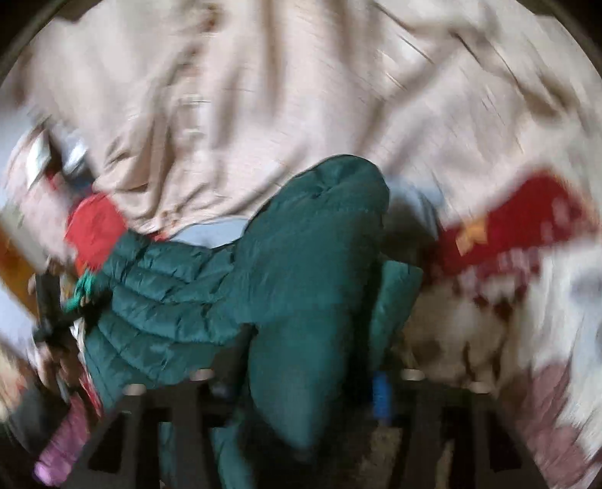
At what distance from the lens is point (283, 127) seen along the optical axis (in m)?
0.359

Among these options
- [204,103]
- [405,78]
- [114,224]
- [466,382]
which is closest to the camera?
[466,382]

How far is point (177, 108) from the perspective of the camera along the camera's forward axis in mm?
425

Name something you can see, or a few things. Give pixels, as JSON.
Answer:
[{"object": "dark handle", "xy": [51, 303]}]

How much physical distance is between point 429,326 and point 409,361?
0.038 metres

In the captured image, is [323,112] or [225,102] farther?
[225,102]

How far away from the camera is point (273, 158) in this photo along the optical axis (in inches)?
14.81

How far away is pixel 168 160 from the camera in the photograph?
1.676 ft

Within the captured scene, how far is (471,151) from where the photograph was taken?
0.219 meters

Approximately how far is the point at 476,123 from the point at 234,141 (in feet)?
1.348

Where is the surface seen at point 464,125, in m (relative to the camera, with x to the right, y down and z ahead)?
(0.196, -0.151, 0.210)

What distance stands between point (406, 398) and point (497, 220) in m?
0.250

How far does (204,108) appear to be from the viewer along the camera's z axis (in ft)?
1.364

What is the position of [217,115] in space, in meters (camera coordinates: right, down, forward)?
(-0.164, -0.261, 0.401)

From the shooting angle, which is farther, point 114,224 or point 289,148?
point 114,224

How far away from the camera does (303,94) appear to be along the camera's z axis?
32.2 centimetres

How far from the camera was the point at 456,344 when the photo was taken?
157 millimetres

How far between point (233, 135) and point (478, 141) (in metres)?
0.417
